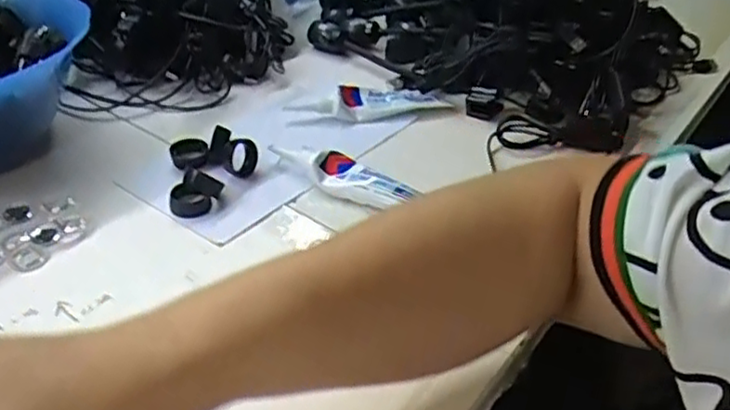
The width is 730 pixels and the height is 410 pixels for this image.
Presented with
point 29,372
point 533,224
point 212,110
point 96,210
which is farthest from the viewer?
point 212,110

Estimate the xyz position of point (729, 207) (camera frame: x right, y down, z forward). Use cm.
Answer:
(13.6, 0.1, 24.8)

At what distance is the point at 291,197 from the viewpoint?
486mm

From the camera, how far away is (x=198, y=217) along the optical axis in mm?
459

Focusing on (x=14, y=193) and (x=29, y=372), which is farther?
(x=14, y=193)

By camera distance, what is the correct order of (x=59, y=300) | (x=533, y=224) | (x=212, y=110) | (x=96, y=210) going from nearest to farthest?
(x=533, y=224)
(x=59, y=300)
(x=96, y=210)
(x=212, y=110)

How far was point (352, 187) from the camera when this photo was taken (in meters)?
0.483

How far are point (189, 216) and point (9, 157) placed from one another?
0.457ft

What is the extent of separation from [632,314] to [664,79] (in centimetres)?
46.2

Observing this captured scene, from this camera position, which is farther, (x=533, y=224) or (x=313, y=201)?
(x=313, y=201)

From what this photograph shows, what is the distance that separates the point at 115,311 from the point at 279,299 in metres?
0.180

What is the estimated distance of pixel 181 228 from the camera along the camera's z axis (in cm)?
45.2

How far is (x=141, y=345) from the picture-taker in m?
0.221

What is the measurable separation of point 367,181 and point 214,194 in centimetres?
11.1

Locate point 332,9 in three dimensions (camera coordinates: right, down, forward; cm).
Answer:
(-3.6, -21.5, 73.2)

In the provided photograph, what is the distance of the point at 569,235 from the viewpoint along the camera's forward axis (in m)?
0.306

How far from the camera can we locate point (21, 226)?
43.4cm

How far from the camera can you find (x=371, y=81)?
2.215 feet

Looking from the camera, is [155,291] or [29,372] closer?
[29,372]

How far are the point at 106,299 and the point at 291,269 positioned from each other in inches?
7.30

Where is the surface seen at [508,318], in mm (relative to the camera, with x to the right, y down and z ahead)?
(69, 55, 320)

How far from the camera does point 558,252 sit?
12.02 inches

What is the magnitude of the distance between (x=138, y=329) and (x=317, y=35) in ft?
1.719
